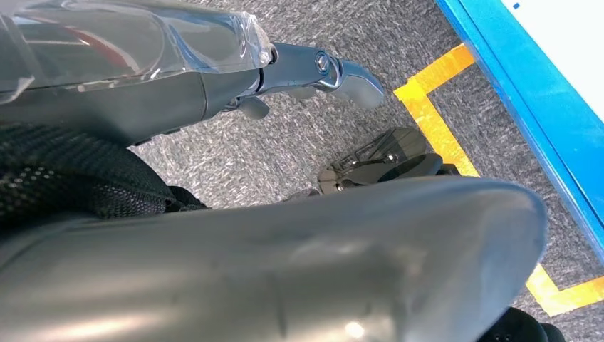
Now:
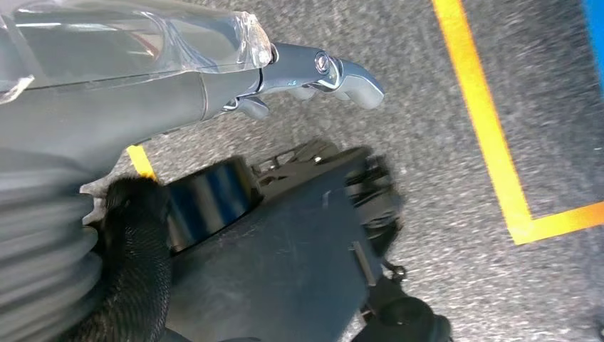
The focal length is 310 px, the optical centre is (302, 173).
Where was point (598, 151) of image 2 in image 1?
out of view
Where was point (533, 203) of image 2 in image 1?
out of view
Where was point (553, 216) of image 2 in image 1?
out of view
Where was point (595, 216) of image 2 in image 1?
out of view
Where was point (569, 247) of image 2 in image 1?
out of view
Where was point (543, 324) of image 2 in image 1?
out of view
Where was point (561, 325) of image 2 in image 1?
out of view
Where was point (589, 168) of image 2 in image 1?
out of view
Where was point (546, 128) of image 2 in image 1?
out of view
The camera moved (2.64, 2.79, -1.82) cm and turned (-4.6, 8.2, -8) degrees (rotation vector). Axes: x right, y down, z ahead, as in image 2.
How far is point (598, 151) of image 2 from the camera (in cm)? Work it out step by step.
Same point in image 1: out of view, so can't triangulate
Estimated depth ≈ 39.1 cm
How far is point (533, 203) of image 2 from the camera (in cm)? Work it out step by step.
Same point in image 1: out of view, so can't triangulate
Estimated depth ≈ 42.0 cm
